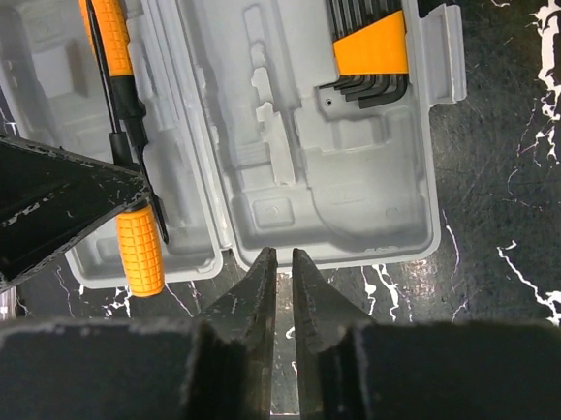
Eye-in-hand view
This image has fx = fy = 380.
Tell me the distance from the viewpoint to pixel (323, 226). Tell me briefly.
Around 9.2 inches.
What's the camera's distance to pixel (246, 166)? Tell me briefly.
That's 9.2 inches.
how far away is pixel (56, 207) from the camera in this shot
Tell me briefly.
About 6.5 inches.
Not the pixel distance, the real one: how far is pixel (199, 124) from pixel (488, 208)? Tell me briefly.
Looks like 6.8 inches.
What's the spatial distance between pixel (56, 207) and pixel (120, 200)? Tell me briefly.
Roughly 1.2 inches in a straight line.
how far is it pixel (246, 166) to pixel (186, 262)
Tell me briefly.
About 3.3 inches, straight-line.
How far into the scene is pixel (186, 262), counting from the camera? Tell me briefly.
It's about 10.4 inches away.
